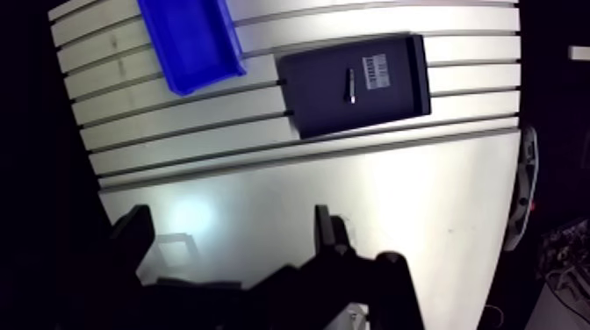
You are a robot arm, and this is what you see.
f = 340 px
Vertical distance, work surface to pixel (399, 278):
422 millimeters.
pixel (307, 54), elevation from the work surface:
23 millimeters.
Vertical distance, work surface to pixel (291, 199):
0 millimeters.
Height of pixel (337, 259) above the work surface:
411 millimeters.
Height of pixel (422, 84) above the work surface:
27 millimeters.
